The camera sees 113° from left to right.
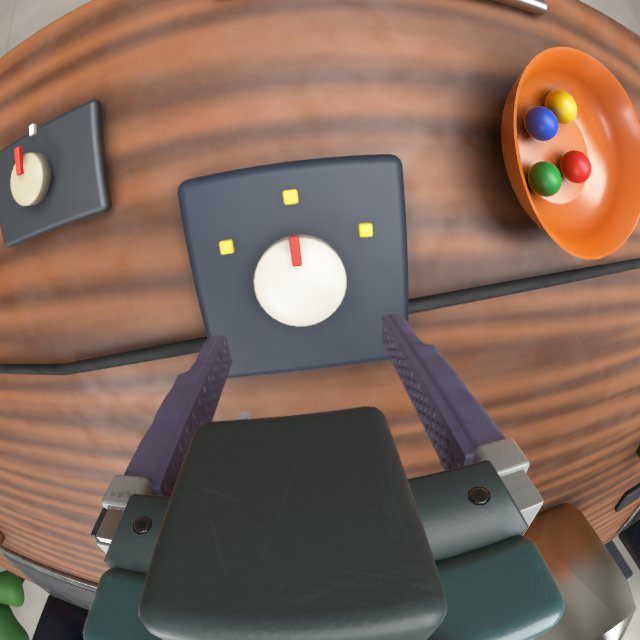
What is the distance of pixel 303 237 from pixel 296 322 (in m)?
0.056

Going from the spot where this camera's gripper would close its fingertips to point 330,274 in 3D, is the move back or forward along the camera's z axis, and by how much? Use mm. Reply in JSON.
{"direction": "forward", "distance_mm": 31}

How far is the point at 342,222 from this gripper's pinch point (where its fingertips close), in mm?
90

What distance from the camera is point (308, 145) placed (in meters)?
0.206

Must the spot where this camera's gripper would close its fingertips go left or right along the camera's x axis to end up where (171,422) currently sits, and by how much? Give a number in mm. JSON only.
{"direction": "left", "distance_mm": 42}

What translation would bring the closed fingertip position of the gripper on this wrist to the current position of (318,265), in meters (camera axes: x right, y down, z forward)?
(0.007, -0.043, 0.028)

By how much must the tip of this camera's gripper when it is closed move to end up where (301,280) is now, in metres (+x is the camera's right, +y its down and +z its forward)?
(-0.004, -0.035, 0.031)

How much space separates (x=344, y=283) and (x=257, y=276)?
0.182ft

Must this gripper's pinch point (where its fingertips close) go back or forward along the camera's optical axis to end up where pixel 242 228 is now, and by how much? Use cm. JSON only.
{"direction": "forward", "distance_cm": 4.1}

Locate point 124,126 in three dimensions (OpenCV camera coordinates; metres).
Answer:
(-0.150, -0.149, 0.187)

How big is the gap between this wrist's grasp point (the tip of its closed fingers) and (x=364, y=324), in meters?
0.084

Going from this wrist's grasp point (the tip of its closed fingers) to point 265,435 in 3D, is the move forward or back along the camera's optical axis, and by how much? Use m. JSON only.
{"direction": "back", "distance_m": 0.123}

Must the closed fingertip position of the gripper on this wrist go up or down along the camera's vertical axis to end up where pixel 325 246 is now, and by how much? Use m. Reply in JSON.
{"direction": "up", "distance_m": 0.056}

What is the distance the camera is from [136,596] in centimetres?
3.4

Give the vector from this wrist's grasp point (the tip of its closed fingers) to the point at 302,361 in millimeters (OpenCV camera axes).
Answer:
(-6, 22, 82)

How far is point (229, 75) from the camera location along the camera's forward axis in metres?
0.181

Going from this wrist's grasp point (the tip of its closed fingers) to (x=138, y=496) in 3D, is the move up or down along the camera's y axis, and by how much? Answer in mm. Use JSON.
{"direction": "down", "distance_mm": 29}

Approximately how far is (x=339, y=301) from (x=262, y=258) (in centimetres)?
5.7

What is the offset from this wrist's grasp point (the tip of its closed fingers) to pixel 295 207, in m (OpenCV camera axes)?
(-0.009, -0.085, 0.038)

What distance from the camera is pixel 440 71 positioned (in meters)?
0.185
